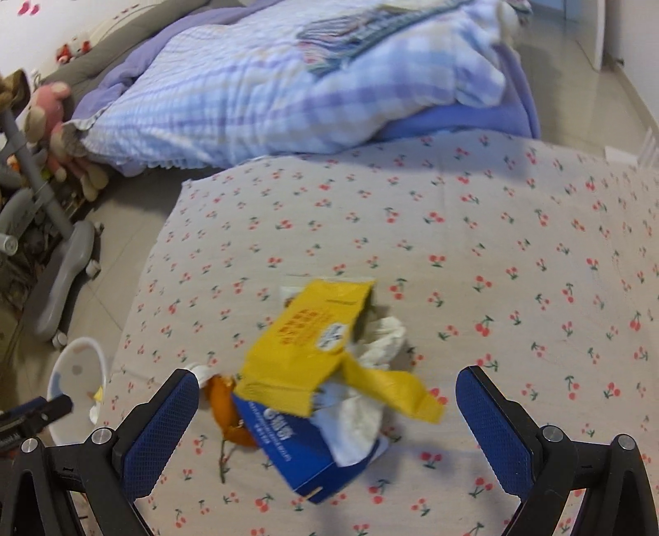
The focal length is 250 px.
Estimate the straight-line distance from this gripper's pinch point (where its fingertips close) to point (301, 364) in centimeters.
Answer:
2.7

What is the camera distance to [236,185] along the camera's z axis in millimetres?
368

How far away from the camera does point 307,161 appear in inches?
13.68

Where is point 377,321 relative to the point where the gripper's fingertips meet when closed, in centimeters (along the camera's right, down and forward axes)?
(3.3, -0.3, 7.6)

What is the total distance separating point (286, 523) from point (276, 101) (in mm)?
461

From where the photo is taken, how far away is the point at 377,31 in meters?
0.219

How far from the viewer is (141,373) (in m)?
0.254

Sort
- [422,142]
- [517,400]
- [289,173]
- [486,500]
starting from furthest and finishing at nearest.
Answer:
[289,173] > [422,142] > [517,400] > [486,500]

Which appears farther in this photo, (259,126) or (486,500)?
(259,126)

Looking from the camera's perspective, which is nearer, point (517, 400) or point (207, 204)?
point (517, 400)

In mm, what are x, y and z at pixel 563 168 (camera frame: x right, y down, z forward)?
(255, -115, 226)

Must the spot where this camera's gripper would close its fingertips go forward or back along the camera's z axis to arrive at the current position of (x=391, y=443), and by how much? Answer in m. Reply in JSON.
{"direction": "forward", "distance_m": 0.039}

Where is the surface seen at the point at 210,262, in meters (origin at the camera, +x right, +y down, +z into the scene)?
(-0.132, -0.014, 0.304)

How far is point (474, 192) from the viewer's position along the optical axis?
255 millimetres

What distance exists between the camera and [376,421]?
0.129 meters

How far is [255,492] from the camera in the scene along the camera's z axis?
0.554 ft

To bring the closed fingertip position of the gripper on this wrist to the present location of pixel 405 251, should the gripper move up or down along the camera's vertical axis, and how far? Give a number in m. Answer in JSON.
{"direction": "up", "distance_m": 0.056}

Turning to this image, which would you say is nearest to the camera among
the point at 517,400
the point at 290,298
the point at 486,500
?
the point at 486,500

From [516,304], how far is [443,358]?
0.074m

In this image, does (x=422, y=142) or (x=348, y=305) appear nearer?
(x=348, y=305)

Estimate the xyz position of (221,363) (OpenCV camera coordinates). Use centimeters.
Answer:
(-9.5, 7.8, 23.5)

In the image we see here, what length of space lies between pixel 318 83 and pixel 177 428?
1.083ft

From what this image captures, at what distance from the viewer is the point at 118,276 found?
2.875 ft

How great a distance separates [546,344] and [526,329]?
21 mm

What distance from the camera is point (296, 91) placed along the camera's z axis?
0.306 m

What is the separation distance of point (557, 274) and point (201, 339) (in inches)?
12.92

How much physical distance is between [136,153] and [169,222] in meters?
0.555
